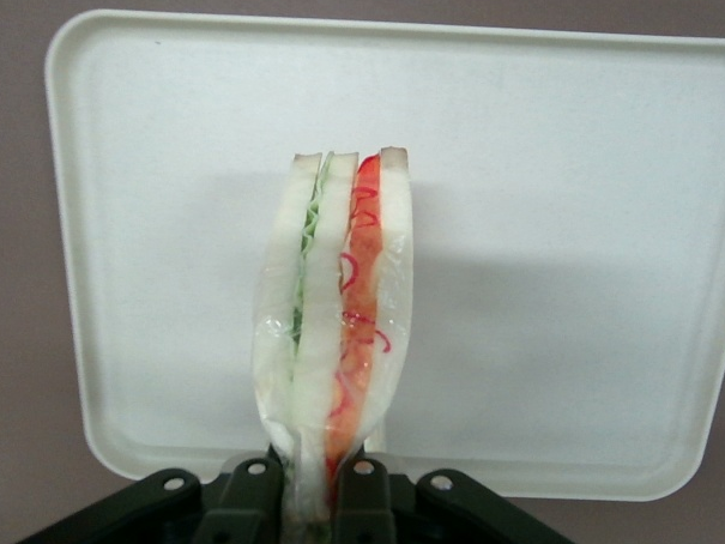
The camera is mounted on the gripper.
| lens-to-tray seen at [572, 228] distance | 0.26 metres |
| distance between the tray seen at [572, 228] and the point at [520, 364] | 0.09 metres |
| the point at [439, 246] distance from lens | 0.26 metres |
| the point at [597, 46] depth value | 0.24 metres |
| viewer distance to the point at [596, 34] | 0.24 metres |
